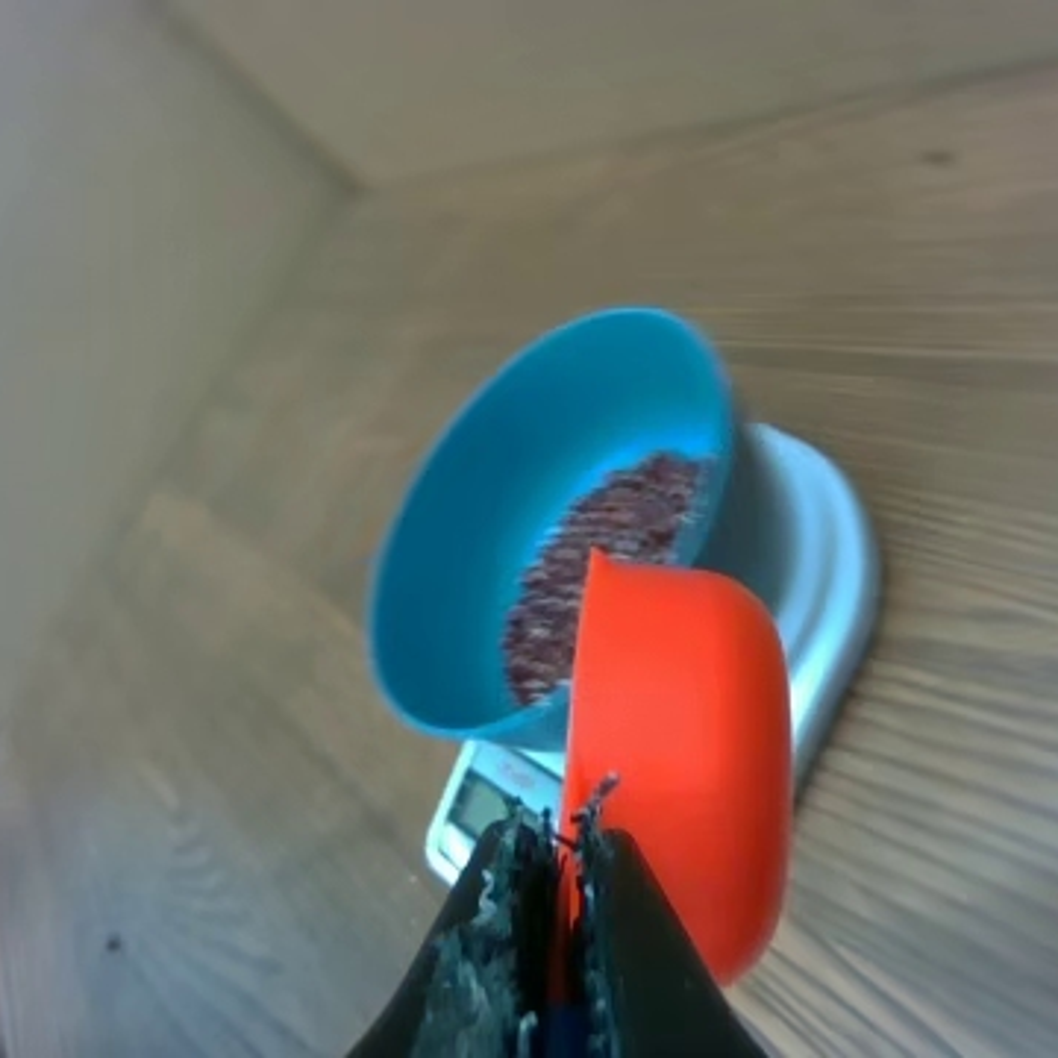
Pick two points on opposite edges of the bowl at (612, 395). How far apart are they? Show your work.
True size ≈ 16.6 cm
Opposite edges: (409, 723), (689, 324)
Size in pixels = √((689 - 409)² + (723 - 324)²) = 487 px
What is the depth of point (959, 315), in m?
0.386
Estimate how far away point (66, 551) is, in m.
0.990
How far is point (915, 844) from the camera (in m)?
0.292
